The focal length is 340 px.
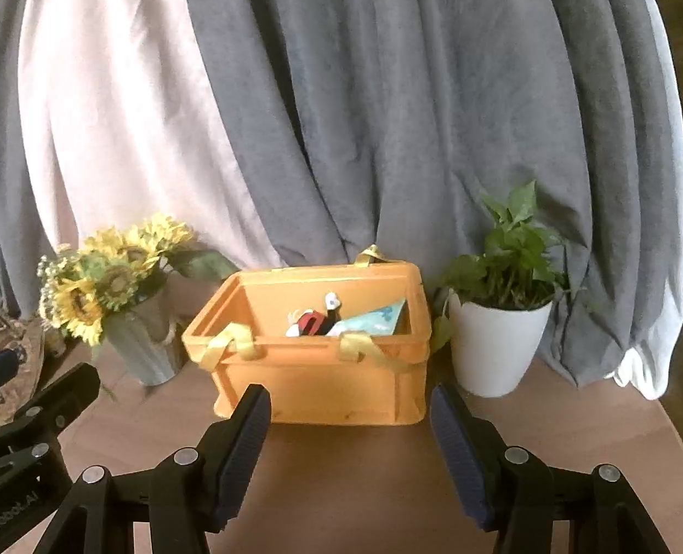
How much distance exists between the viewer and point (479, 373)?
0.40 m

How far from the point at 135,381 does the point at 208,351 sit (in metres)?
0.28

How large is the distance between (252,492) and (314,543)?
0.10 m

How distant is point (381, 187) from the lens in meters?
0.48

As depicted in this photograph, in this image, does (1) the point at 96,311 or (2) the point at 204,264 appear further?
(2) the point at 204,264

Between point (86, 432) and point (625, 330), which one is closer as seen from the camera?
point (625, 330)

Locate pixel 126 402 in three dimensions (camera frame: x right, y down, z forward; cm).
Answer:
(-36.1, 20.2, 45.3)

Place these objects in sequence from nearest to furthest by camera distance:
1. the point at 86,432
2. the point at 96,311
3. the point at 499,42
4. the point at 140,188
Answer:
the point at 499,42, the point at 96,311, the point at 86,432, the point at 140,188

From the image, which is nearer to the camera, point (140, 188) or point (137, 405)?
point (137, 405)

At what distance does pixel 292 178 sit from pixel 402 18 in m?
0.26

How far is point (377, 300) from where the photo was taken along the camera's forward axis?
497mm

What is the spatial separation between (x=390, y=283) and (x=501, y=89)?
31.3 cm

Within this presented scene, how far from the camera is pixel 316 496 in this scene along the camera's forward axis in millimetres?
308

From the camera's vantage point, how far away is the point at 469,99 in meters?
0.39

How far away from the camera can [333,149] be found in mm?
442

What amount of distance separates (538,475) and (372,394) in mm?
332

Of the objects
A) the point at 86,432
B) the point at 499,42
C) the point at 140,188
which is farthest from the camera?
the point at 140,188

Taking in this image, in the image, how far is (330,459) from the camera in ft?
1.15

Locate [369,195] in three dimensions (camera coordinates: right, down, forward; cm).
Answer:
(4.1, -12.1, 49.0)

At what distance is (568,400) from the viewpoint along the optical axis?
1.212ft

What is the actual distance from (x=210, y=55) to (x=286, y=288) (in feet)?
1.29

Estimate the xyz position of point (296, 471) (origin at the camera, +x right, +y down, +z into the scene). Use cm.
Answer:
(-5.3, 22.2, 33.9)

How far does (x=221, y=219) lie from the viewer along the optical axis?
0.52 metres
